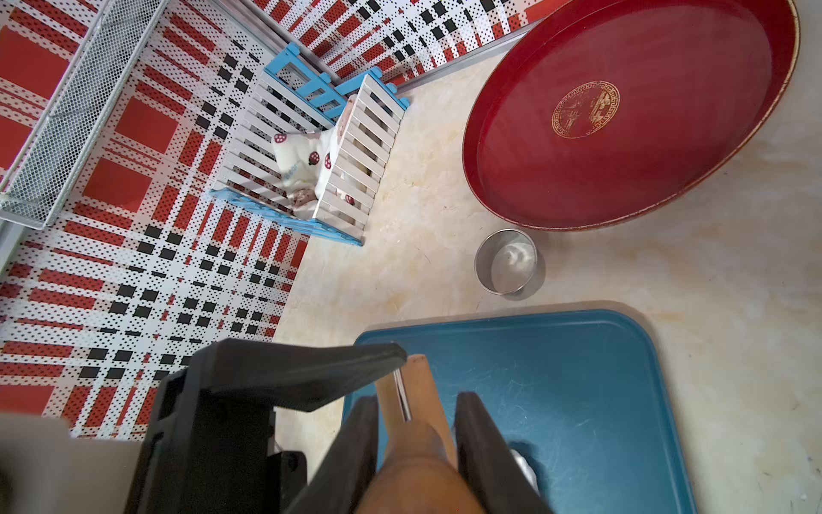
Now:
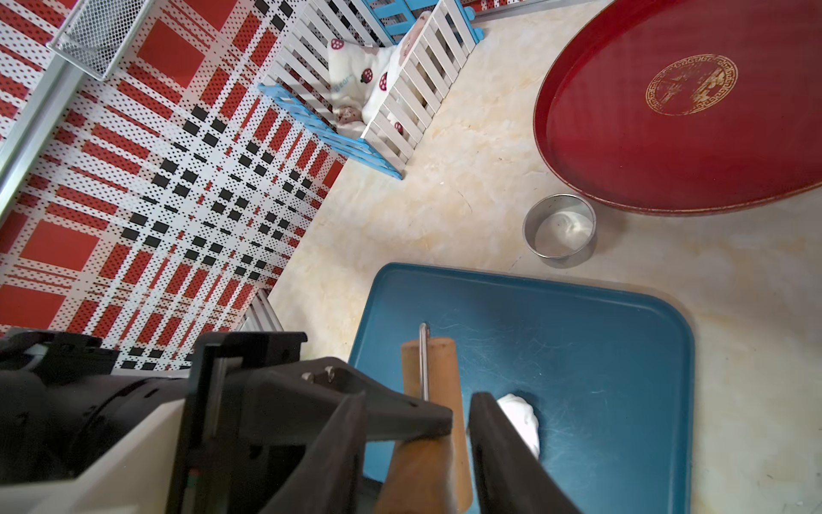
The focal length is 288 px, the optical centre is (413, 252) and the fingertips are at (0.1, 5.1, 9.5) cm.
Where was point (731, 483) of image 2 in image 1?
[735, 492]
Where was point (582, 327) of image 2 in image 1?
[553, 356]
